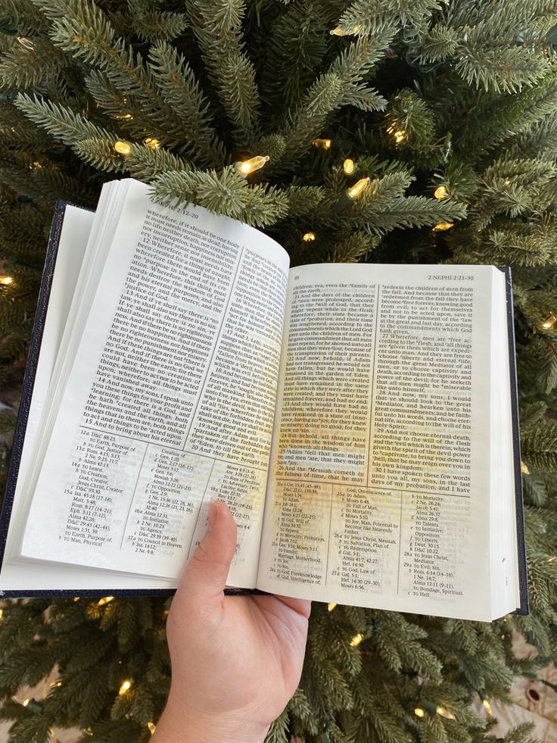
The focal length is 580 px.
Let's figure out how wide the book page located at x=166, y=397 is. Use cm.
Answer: Maybe 9.8 cm.
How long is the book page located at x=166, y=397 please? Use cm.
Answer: I'd say 17.5 cm.
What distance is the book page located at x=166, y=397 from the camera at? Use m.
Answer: It's about 0.278 m away.
